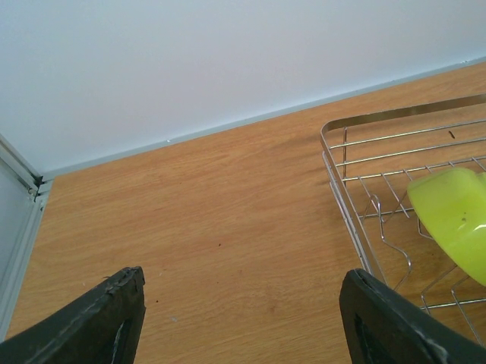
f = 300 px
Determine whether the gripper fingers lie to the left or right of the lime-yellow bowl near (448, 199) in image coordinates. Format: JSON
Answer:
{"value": "left"}
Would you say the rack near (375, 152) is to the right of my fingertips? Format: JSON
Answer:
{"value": true}
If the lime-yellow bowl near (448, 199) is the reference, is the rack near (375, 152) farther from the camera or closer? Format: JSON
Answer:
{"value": "farther"}
